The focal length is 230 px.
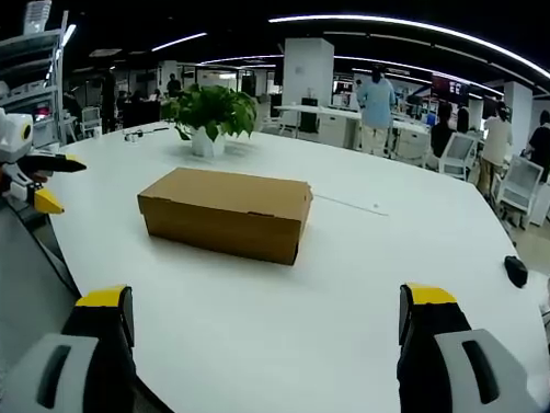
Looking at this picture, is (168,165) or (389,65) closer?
(168,165)

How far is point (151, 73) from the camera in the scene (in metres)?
5.115

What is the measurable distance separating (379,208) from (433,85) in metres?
2.900

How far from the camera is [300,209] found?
359 mm

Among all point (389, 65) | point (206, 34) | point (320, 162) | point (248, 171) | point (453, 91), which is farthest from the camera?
point (389, 65)

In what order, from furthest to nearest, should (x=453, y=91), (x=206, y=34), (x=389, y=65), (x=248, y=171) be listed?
(x=389, y=65) → (x=206, y=34) → (x=453, y=91) → (x=248, y=171)

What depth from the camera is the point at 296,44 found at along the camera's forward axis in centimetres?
487.0

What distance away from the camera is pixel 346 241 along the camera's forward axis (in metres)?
0.445

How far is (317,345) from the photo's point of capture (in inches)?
9.72

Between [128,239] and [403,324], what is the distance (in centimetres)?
46.8

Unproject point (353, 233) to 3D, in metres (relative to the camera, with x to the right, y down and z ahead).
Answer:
(0.166, 0.060, 0.468)

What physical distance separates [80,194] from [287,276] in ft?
2.160

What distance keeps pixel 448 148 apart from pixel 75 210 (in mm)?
2839

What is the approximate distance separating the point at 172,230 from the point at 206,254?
79 mm

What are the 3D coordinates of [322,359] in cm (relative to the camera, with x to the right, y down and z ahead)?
(5.8, 18.6, 22.9)

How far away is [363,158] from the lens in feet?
3.232

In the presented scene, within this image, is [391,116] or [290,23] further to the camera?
[290,23]

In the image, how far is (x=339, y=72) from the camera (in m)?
5.650

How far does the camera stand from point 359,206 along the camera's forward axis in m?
0.578

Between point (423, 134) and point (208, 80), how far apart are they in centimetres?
525.1

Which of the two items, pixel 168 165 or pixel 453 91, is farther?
pixel 453 91

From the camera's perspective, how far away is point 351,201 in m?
0.603

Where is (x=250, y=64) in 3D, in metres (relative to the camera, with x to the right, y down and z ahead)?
(-0.630, -3.776, 5.274)
